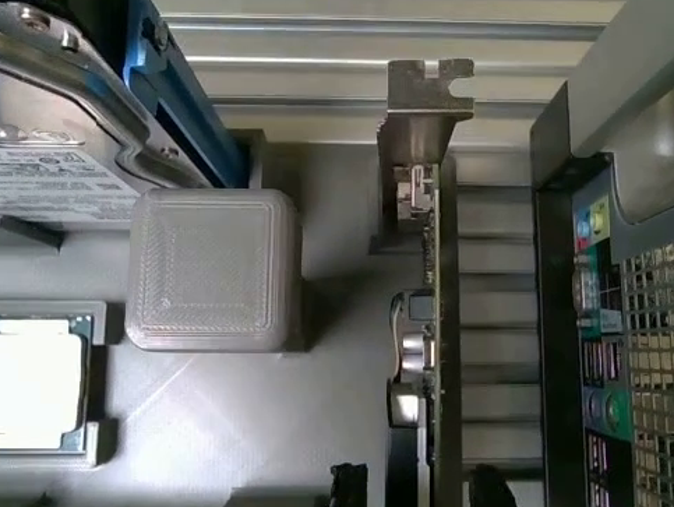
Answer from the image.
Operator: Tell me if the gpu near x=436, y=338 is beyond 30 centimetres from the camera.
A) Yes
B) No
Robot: B
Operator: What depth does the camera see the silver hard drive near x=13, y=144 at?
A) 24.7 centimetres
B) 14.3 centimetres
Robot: B
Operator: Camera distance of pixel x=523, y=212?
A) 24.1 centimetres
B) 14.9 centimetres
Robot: A
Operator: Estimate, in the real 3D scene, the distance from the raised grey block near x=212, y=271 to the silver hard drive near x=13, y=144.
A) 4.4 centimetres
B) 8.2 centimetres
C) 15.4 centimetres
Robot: B
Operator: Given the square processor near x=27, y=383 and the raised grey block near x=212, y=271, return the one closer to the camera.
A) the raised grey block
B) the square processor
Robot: A
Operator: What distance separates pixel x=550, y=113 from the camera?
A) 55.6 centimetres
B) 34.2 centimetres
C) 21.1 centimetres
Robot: C
